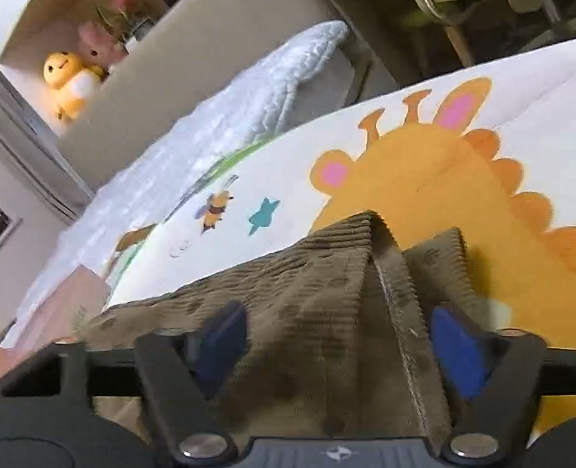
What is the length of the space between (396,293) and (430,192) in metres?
0.139

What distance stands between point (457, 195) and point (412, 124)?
10.4 cm

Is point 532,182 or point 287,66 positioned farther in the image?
point 287,66

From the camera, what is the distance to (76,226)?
1.680 metres

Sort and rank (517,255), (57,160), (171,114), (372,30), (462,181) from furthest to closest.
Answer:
1. (57,160)
2. (171,114)
3. (372,30)
4. (462,181)
5. (517,255)

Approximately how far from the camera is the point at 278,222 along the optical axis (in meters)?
0.415

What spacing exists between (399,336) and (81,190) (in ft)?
9.264

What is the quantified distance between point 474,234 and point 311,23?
1.174 metres

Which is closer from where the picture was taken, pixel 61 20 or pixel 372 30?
pixel 372 30

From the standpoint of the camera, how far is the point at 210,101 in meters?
1.400

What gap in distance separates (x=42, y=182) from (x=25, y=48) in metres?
0.900

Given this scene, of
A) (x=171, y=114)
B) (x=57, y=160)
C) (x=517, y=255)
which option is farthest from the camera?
(x=57, y=160)

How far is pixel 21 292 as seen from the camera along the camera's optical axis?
2362 millimetres

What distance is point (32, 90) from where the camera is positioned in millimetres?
1896

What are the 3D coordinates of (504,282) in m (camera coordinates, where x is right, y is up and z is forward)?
(0.100, -0.024, 0.198)

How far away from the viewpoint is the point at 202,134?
3.546 ft

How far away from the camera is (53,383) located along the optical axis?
0.264 feet

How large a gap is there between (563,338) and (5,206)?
2.884 metres

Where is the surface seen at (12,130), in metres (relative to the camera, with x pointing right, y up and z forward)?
(-1.701, 0.590, 2.406)

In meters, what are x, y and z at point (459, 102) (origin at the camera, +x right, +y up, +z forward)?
(0.127, 0.098, 0.318)

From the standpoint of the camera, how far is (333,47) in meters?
1.056

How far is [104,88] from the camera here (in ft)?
5.413

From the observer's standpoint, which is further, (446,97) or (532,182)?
(446,97)
